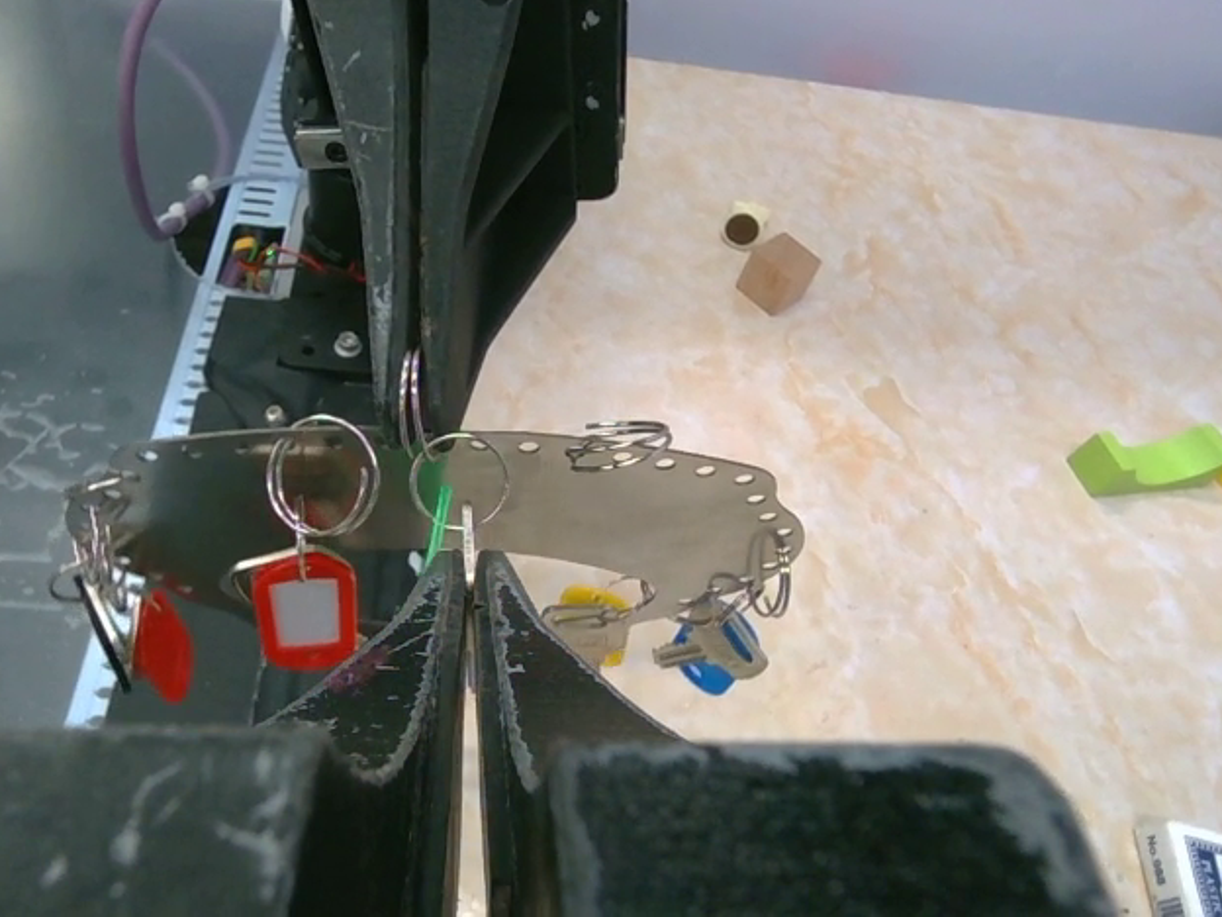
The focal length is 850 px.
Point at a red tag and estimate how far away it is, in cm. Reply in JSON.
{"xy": [302, 604], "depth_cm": 17.7}
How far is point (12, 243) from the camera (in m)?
0.443
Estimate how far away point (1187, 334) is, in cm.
53.4
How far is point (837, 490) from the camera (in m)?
0.425
